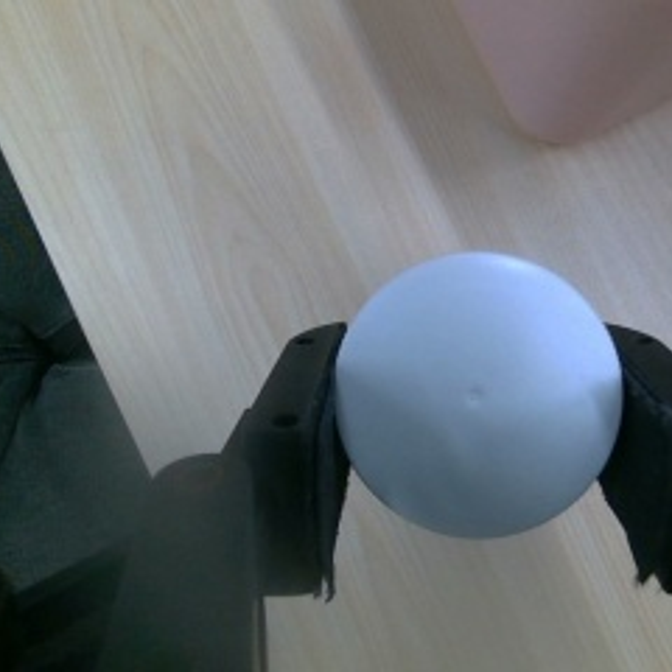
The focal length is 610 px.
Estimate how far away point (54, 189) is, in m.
0.235
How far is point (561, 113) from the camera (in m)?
0.217
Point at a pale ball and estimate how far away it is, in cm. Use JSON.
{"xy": [480, 413], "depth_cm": 8.1}
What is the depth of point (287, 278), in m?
0.231
